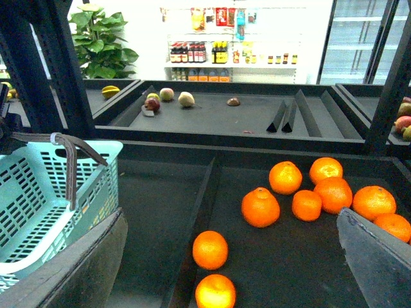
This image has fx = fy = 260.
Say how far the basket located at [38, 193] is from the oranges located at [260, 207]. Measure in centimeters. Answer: 61.8 cm
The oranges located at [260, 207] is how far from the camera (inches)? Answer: 24.8 in
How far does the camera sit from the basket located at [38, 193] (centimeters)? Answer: 72.2 cm
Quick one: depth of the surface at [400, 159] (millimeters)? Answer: 862 mm
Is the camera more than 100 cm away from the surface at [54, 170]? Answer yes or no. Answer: no
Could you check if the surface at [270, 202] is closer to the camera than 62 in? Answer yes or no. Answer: yes
